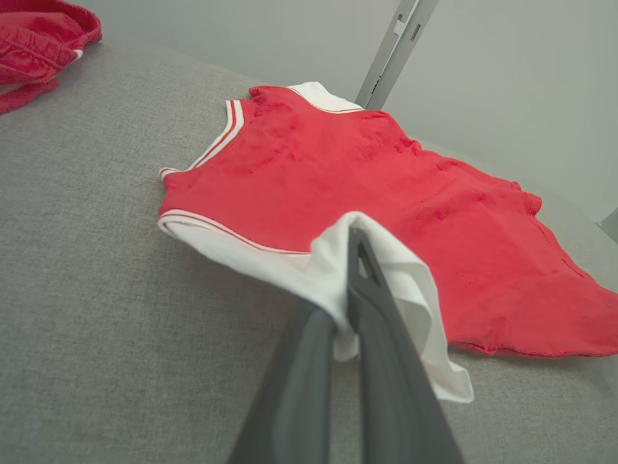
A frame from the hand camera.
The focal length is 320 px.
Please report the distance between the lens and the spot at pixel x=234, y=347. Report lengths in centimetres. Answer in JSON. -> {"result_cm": 17.0}
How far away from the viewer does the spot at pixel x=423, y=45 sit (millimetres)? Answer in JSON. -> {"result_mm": 680}
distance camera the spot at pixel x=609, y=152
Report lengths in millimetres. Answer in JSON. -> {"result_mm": 895}
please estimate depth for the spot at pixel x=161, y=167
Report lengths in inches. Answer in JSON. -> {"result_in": 9.0}
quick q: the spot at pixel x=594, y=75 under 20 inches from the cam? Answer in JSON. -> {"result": false}
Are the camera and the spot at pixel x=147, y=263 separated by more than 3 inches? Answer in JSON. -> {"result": true}
